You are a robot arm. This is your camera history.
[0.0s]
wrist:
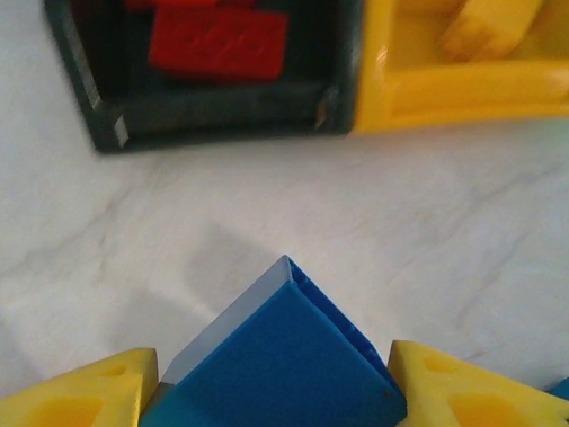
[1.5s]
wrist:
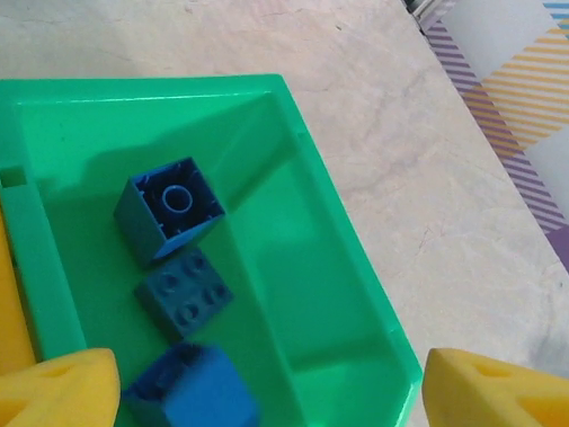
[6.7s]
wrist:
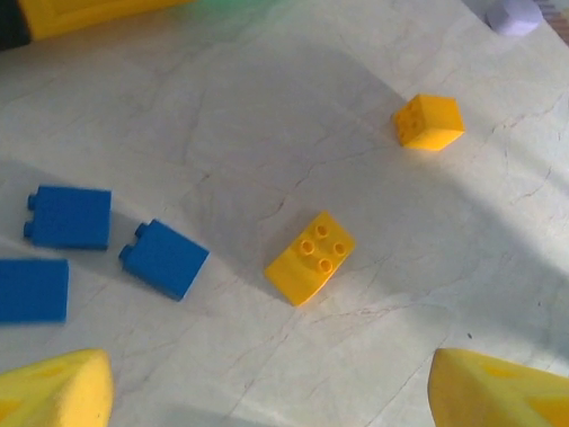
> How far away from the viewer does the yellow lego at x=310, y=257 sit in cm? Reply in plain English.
In this image, the depth of the yellow lego at x=310, y=257 is roughly 27.6 centimeters.
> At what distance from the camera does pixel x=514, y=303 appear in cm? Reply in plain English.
The camera is separated from pixel x=514, y=303 by 35.4 centimeters.
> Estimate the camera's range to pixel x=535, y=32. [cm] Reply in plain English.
Measured from the camera, pixel x=535, y=32 is 51.4 centimeters away.
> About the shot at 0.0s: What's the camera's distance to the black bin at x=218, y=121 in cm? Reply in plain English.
The scene depth at the black bin at x=218, y=121 is 19.9 centimeters.
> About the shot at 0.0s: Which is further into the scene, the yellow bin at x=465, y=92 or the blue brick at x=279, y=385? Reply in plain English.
Between the blue brick at x=279, y=385 and the yellow bin at x=465, y=92, the one that lies farther from the camera is the yellow bin.
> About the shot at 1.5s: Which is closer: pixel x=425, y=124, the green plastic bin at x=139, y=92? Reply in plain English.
Comparing pixel x=425, y=124 with the green plastic bin at x=139, y=92, the nearer to the camera is the green plastic bin at x=139, y=92.
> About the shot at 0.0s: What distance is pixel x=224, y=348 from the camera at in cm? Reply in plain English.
The z-distance from the camera to pixel x=224, y=348 is 7.8 centimeters.
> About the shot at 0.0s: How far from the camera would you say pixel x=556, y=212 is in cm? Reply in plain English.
The camera is separated from pixel x=556, y=212 by 24.3 centimeters.
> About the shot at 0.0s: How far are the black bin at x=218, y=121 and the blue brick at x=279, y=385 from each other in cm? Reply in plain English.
Measured in 3D, the distance from the black bin at x=218, y=121 to the blue brick at x=279, y=385 is 14.4 centimeters.
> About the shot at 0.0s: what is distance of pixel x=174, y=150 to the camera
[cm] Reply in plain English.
Pixel x=174, y=150 appears at a camera distance of 23.1 centimeters.
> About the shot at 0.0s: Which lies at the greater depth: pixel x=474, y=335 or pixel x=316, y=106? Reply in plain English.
Measured from the camera, the farther of pixel x=474, y=335 and pixel x=316, y=106 is pixel x=474, y=335.
